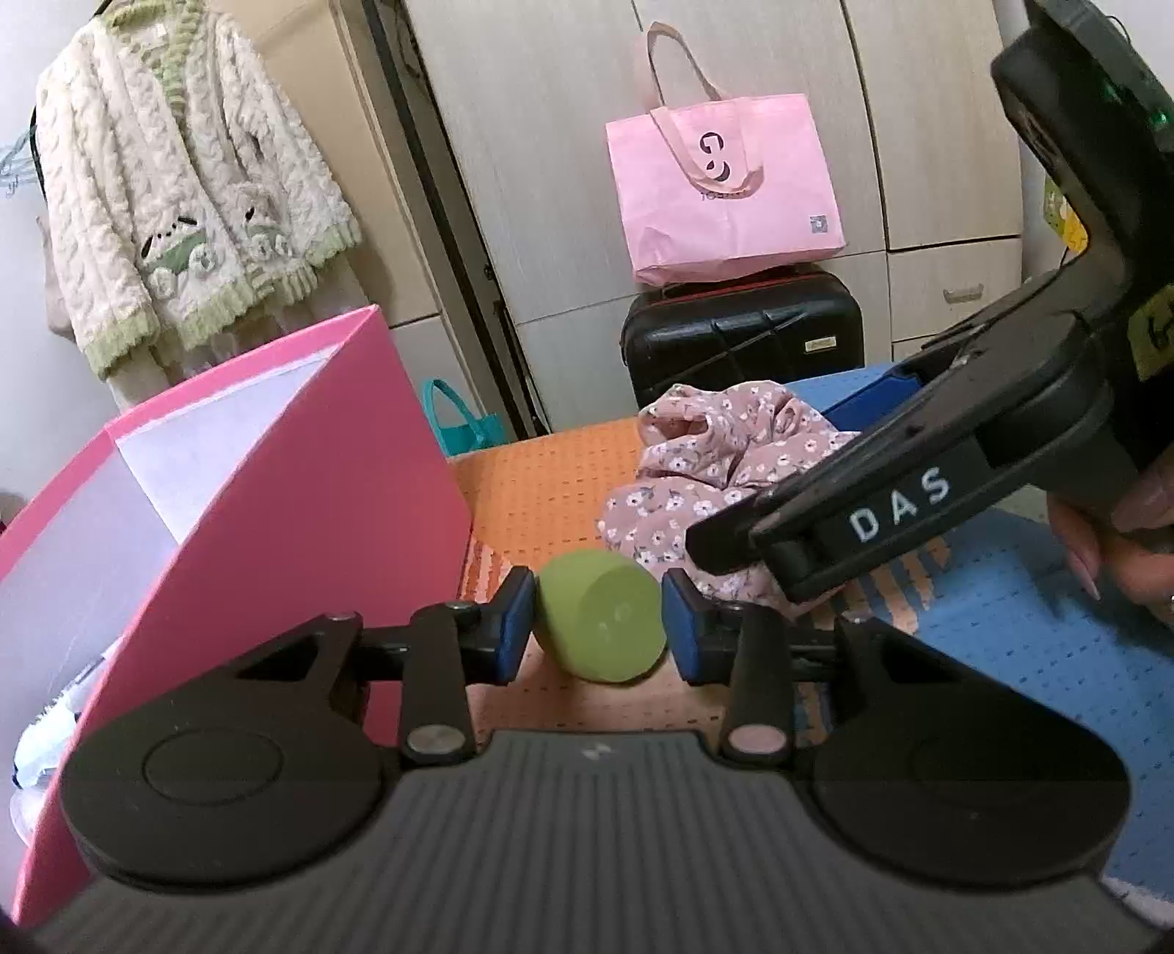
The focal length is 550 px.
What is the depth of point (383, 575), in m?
0.159
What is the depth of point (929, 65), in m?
0.635
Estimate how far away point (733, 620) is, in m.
0.107
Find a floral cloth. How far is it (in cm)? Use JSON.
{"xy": [715, 445], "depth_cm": 19.6}
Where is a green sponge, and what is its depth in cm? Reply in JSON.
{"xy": [596, 621], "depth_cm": 14.5}
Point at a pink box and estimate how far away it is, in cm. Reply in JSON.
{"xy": [287, 485], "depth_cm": 12.2}
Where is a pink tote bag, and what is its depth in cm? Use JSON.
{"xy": [723, 187], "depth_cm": 70.5}
